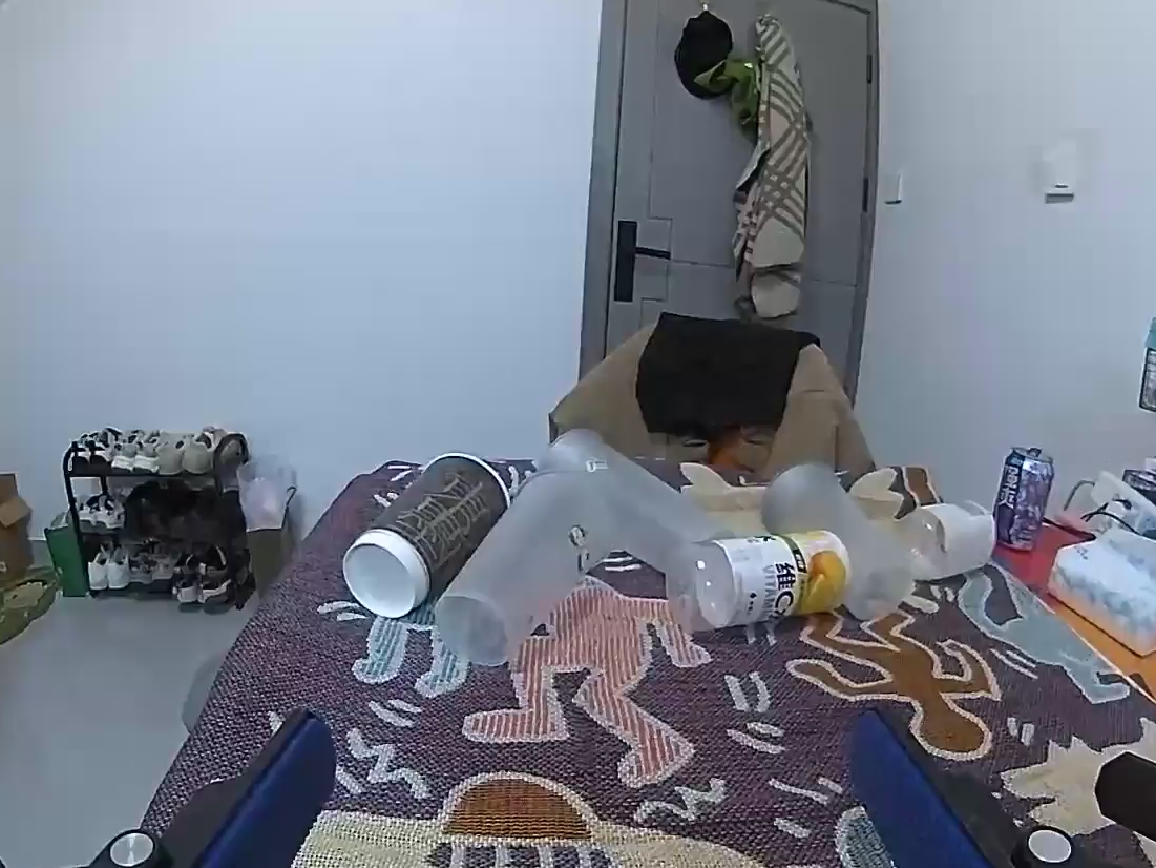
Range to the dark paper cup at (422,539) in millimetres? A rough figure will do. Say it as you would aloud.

Four hundred thirty-two millimetres

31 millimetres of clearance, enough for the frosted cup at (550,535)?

No

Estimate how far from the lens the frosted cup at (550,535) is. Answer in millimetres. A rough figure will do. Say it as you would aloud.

Four hundred forty-seven millimetres

